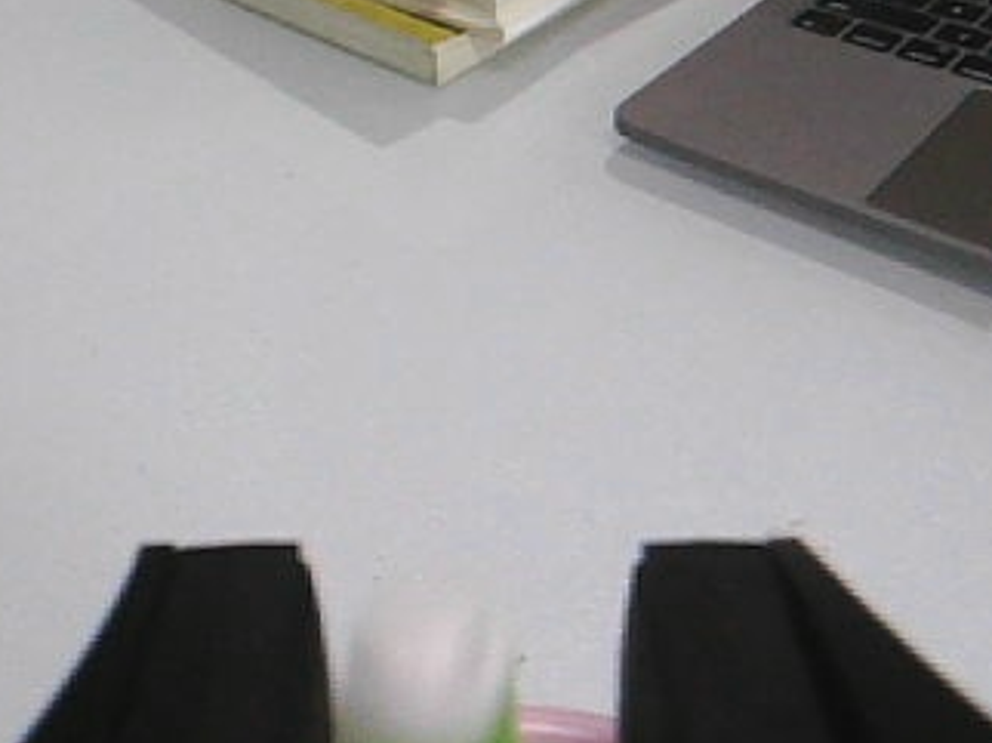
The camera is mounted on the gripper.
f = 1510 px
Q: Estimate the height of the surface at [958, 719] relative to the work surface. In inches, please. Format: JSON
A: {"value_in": 6.7}
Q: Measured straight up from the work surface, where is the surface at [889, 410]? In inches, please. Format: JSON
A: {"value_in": 0.0}
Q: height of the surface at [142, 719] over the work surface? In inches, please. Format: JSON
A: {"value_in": 6.3}
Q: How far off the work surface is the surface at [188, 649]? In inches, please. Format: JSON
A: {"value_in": 6.3}
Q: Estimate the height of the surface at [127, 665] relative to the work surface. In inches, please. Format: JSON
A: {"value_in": 6.3}
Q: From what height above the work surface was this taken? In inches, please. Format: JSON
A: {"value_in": 9.6}
